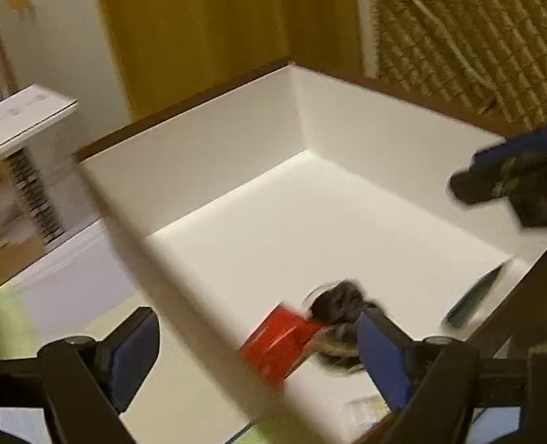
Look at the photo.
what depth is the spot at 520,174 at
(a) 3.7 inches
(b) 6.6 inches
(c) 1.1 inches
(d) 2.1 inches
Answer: (b) 6.6 inches
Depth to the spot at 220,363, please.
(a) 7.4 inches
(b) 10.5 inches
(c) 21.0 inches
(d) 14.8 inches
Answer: (b) 10.5 inches
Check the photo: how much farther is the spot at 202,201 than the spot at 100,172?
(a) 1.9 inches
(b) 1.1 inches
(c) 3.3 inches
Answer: (c) 3.3 inches
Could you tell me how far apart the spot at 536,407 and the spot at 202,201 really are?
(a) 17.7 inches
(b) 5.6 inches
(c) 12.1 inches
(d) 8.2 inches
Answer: (a) 17.7 inches
